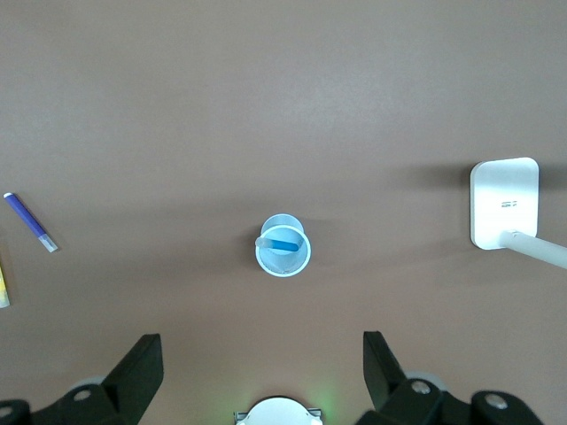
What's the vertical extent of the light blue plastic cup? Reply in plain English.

As it sits, the light blue plastic cup is 9.5 cm tall.

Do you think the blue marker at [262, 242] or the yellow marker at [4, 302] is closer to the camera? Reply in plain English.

In this photo, of the blue marker at [262, 242] and the yellow marker at [4, 302], the one closer to the camera is the blue marker.

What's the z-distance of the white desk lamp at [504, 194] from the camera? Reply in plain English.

In this image, the depth of the white desk lamp at [504, 194] is roughly 62.6 cm.

